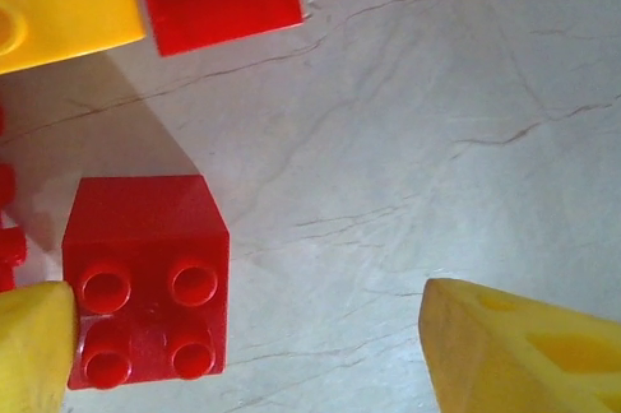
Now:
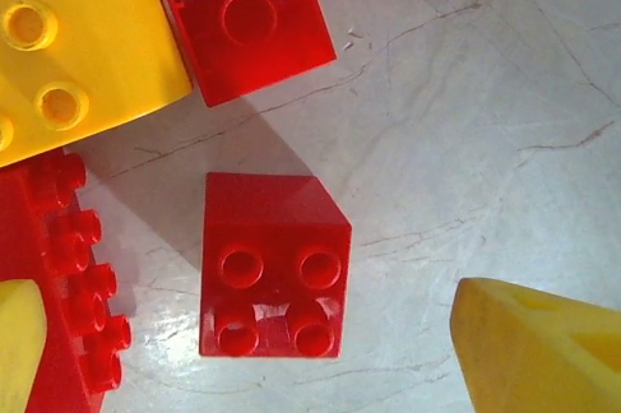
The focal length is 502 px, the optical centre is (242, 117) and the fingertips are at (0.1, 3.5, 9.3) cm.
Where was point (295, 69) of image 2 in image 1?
[258, 27]
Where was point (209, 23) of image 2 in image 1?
out of view
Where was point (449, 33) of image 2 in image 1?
[405, 18]
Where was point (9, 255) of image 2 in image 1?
out of view
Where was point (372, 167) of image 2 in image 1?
[316, 146]
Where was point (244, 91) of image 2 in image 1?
[201, 43]
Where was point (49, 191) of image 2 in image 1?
out of view
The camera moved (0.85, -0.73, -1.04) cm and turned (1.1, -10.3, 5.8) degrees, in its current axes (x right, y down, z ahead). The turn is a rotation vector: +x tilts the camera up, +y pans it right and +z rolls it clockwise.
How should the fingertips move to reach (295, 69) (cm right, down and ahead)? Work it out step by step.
Match in image 1: (258, 27)
Lens distortion: small
Without the rotation = (258, 27) rotated by (-1.1, 10.3, -5.8) degrees = (341, 29)
Parallax in x = 341 - 295 = 46 px
Pixels from centre = 341 - 242 = 99 px
Depth = (focal length * move right - pixels from centre * move ahead) / parallax = (502 * 0.85 - 99 * (-1.04)) / 46 = (426.7 - (-102.96)) / 46 = 529.66 / 46 = 11.5 cm
Right of the camera = (x - centre x) * depth / focal length = (295 - 242) * 11.5 / 502 = 1.2 cm
Down from the camera = (y - centre y) * depth / focal length = (69 - 117) * 11.5 / 502 = -1.1 cm
From the fingertips = (right, down, depth) - fingertips = (1.2, -1.1, 11.5) - (0.1, 3.5, 9.3) = (1.1, -4.6, 2.2) cm
Between the fingers? no
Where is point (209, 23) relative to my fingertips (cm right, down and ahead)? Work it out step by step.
Match in image 1: out of view, so can't triangulate
Depth by eye ~ 11.3 cm
Right of the camera = (x - centre x) * depth / focal length = (209 - 242) * 11.3 / 502 = -0.7 cm
Down from the camera = (y - centre y) * depth / focal length = (23 - 117) * 11.3 / 502 = -2.1 cm
From the fingertips = (right, down, depth) - fingertips = (-0.7, -2.1, 11.3) - (0.1, 3.5, 9.3) = (-0.8, -5.6, 2.0) cm
Between the fingers? no
